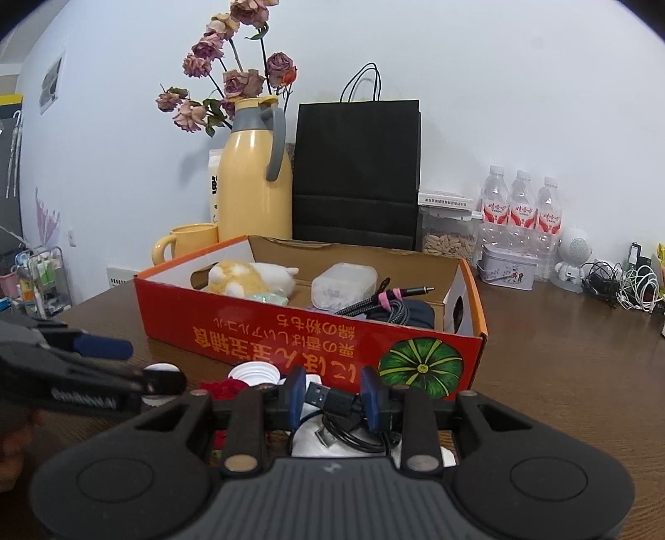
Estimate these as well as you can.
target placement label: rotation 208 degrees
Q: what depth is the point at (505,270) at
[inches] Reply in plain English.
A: Depth: 19.4 inches.
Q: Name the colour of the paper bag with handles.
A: The paper bag is black.
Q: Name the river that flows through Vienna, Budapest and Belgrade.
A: The Danube
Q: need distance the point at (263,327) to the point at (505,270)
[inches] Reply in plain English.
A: Looks like 17.9 inches.
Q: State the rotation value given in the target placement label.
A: The rotation value is 208 degrees.
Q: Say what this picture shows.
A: A black robotic gripper is in front of a wooden table holding an open red cardboard box of assorted items, with a jug, flowers, a black paper bag and water bottles behind it.
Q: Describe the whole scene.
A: A dark wooden table stands against a pale wall, with an open red box holding a plush toy, a clear plastic container and cables. Behind the box are a yellow jug, a yellow mug, pinkish flowers, a black paper bag and some clear bottles with red and white labels. Black gripper parts fill the foreground, and more cables lie on the table near them and at the right.
